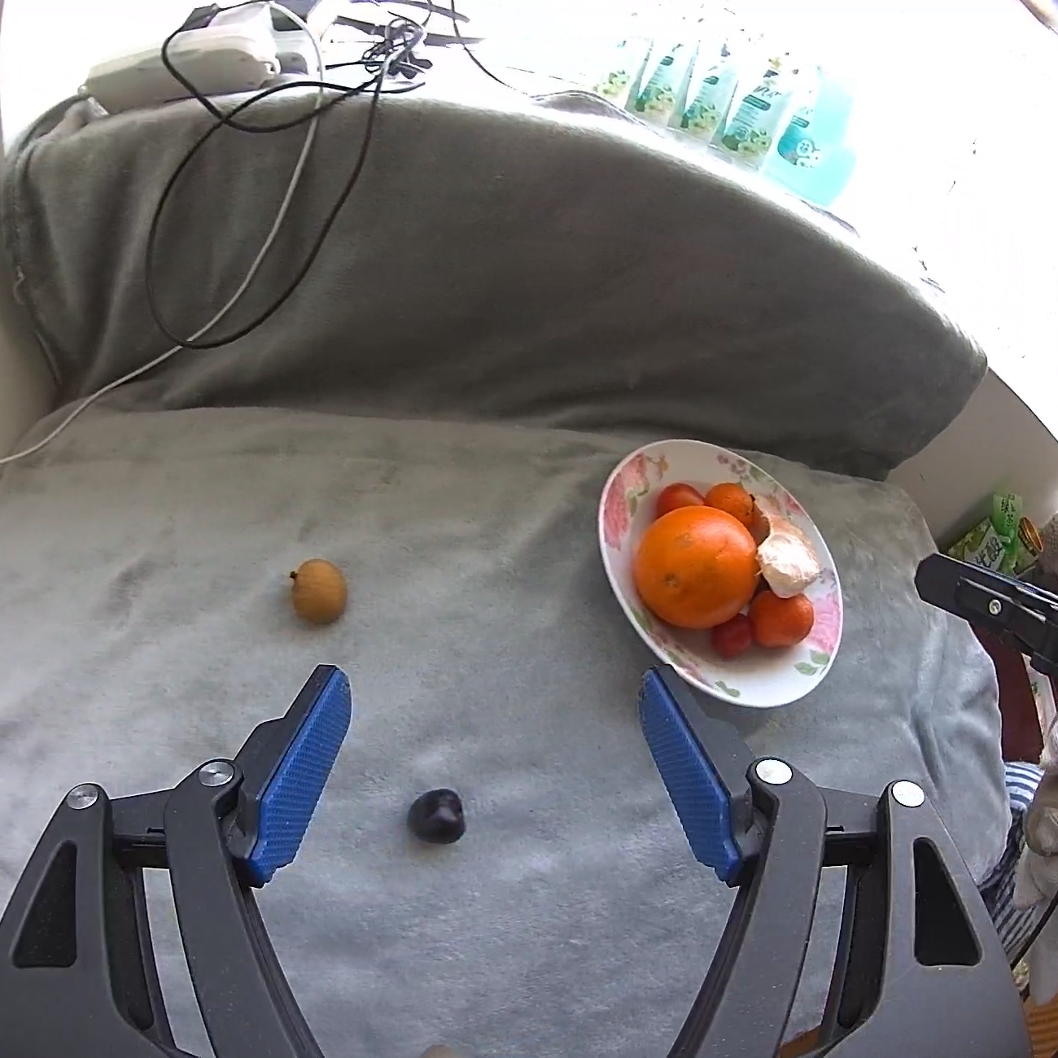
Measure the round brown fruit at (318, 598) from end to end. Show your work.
Physical size ≈ 3.1 cm
Endpoints: (317, 559), (320, 624)
Apparent size = √((320 - 317)² + (624 - 559)²) = 65 px
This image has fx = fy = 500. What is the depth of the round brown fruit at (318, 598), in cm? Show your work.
Depth = focal length · physical size / apparent size = 500 · 3.1 / 65 = 23.8 cm
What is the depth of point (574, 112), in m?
0.21
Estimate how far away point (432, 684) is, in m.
0.23
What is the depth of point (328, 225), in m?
0.22
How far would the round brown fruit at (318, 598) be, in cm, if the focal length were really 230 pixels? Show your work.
Depth = focal length · physical size / apparent size = 230 · 3.1 / 65 = 11.0 cm
